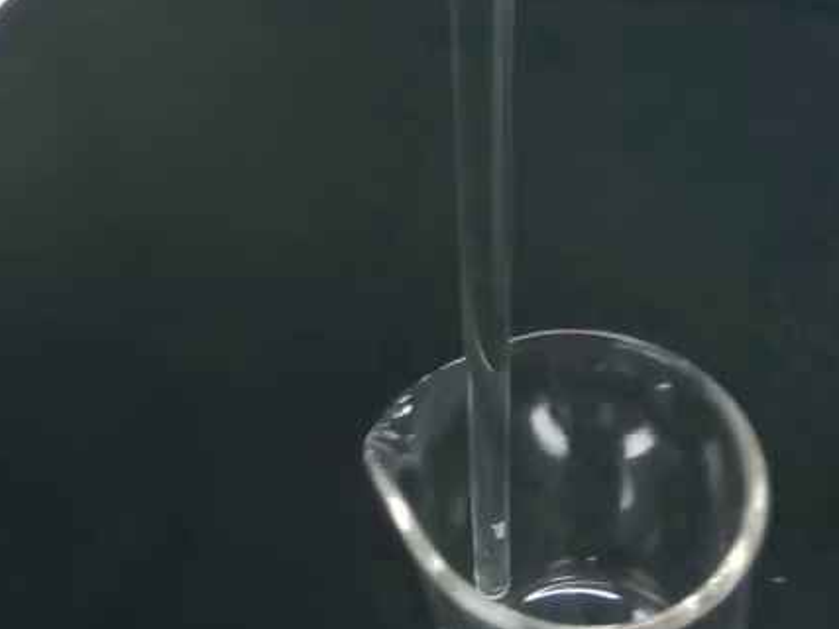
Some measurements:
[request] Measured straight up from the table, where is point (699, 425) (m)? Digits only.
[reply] 0.085
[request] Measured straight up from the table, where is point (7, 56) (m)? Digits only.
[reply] 0.000
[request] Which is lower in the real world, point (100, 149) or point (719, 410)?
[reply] point (100, 149)
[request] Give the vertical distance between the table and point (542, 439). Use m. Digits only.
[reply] 0.066
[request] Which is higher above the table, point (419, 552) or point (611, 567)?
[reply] point (419, 552)
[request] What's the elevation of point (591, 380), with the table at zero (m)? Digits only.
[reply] 0.084
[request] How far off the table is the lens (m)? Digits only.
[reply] 0.295
